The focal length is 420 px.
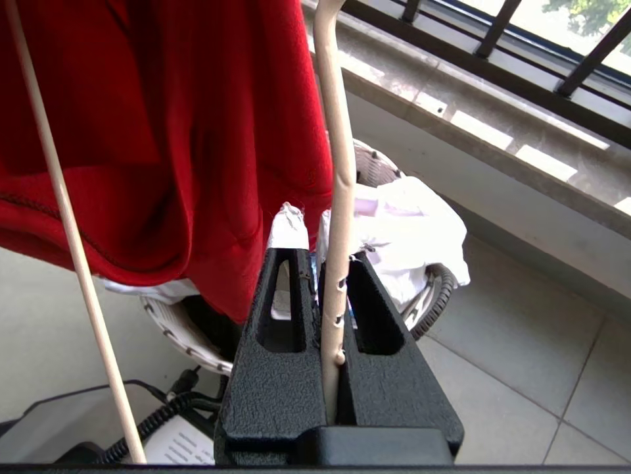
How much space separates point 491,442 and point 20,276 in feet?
3.176

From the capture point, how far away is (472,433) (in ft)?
2.602

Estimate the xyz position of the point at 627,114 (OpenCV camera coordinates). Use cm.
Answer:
(43.8, -17.3, 64.7)

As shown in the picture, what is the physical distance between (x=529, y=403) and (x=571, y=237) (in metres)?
0.308

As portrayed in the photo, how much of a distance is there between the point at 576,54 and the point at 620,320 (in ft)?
1.701

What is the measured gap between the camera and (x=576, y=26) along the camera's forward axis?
619 mm

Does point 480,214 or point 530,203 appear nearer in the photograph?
point 530,203

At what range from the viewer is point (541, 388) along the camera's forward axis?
82.6 cm

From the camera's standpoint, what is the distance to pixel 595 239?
0.738 metres

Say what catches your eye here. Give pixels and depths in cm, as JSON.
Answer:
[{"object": "laundry basket", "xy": [181, 333], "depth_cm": 52.0}]

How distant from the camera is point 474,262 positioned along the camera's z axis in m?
0.907

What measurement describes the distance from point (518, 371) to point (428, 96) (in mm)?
530

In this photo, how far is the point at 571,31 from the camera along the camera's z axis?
62.7 cm

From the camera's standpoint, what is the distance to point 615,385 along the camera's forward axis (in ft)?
2.739

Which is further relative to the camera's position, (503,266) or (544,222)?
(503,266)

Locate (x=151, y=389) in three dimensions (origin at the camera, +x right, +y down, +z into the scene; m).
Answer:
(-0.225, 0.207, 0.566)

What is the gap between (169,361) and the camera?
801 mm

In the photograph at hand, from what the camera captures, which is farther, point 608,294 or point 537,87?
point 608,294
